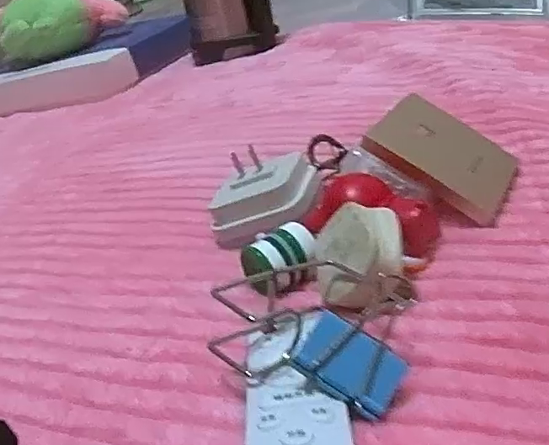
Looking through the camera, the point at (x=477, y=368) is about 0.25 meters away.
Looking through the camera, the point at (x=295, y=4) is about 1.25 meters away.
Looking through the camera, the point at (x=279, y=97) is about 0.64 meters away.
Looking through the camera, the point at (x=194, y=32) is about 0.88 meters away.
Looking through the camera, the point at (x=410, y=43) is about 0.68 meters away.
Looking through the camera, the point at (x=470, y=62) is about 0.59 meters away.
